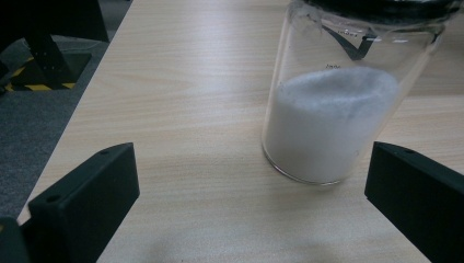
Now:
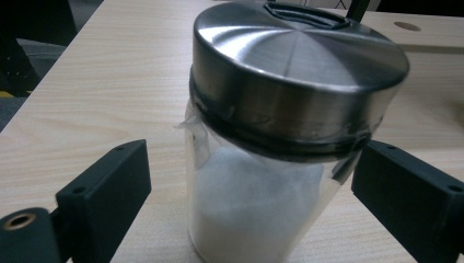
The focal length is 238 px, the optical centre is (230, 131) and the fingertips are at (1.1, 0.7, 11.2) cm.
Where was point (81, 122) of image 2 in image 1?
[150, 77]
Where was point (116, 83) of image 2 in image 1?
[171, 47]
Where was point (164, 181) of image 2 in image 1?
[227, 118]
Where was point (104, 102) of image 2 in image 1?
[165, 62]
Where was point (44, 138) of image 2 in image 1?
[124, 88]
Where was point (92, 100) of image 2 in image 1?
[154, 61]
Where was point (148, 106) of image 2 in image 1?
[204, 63]
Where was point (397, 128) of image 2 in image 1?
[440, 78]
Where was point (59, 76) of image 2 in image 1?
[122, 42]
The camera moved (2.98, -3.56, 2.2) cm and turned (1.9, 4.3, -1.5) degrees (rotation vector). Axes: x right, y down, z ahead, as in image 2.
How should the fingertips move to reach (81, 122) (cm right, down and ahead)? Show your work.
Match in image 1: (150, 77)
Lens distortion: small
Corrected for the turn = (150, 77) rotated by (-1.9, -4.3, 1.5) degrees = (132, 81)
Disparity in x = 132 − 81 = 51 px
Pixels from centre = 132 − 230 = -98 px
Depth = (focal length × move right − pixels from centre × move ahead) / disparity = (238 × 2.98 − (-98) × 2.2) / 51 = (709.24 − (-215.6)) / 51 = 924.84 / 51 = 18.1 cm
Right of the camera ≈ -11.5 cm
Down from the camera ≈ -0.7 cm
Offset = (right, down, depth) − fingertips = (-11.5, -0.7, 18.1) − (1.1, 0.7, 11.2) = (-12.6, -1.4, 6.9) cm
Is that point where the fingertips would close? no
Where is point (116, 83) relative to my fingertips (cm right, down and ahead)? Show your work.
Match in image 1: (171, 47)
Lens distortion: small
Corrected for the turn = (171, 47) rotated by (-1.9, -4.3, 1.5) degrees = (155, 52)
Disparity in x = 155 − 116 = 39 px
Pixels from centre = 155 − 230 = -75 px
Depth = (focal length × move right − pixels from centre × move ahead) / disparity = (238 × 2.98 − (-75) × 2.2) / 39 = (709.24 − (-165)) / 39 = 874.24 / 39 = 22.4 cm
Right of the camera = (x − centre x) × depth / focal length = (116 − 230) × 22.4 / 238 = -10.7 cm
Down from the camera = (y − centre y) × depth / focal length = (83 − 131) × 22.4 / 238 = -4.5 cm
Offset = (right, down, depth) − fingertips = (-10.7, -4.5, 22.4) − (1.1, 0.7, 11.2) = (-11.8, -5.2, 11.2) cm
Is that point where the fingertips would close? no
